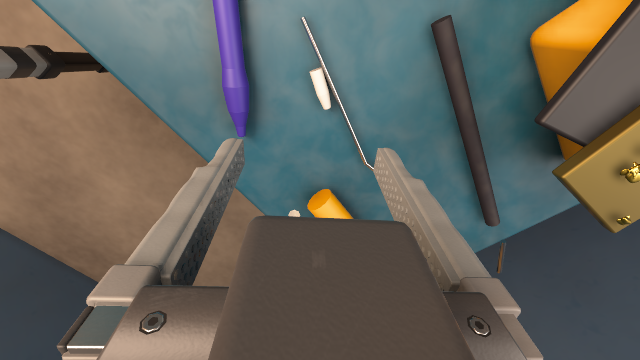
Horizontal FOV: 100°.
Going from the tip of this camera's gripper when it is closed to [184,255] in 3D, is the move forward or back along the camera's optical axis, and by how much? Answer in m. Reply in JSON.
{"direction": "back", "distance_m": 0.084}

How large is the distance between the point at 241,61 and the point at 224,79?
1.13 inches

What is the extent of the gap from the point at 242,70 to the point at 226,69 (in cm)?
1.8

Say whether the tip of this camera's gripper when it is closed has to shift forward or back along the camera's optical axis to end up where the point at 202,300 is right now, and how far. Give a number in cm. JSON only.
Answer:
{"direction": "back", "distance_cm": 11.0}

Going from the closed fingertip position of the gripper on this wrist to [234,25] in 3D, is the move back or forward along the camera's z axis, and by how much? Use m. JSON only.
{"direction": "forward", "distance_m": 0.122}

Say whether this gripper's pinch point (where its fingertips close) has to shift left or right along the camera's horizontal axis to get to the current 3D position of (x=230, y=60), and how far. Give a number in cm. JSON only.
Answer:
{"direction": "left", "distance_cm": 9.5}

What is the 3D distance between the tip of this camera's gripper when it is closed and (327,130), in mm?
218

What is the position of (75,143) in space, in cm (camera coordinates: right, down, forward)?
(-104.5, -15.6, 115.5)

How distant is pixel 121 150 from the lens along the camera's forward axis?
117.8 centimetres

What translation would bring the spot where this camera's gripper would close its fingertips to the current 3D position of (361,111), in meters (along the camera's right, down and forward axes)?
(0.062, -0.078, 0.199)

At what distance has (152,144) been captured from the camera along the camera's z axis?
3.837ft

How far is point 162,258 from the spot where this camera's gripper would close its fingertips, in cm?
10.5

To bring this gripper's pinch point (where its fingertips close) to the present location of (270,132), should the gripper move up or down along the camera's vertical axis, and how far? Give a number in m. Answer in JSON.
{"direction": "up", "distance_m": 0.051}

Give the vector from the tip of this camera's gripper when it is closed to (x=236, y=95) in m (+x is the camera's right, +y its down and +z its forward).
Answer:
(-0.093, -0.085, 0.152)

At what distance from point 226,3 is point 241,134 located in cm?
14.4

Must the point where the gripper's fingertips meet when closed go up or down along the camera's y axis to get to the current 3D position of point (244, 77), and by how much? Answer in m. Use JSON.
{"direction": "up", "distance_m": 0.106}

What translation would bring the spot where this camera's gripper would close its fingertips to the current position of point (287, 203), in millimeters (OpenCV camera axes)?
(-47, 53, 271)

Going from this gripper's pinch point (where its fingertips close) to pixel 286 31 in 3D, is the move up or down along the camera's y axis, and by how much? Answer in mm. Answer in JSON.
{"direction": "up", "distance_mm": 158}

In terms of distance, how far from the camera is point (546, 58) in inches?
12.21

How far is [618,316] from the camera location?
89.2 cm
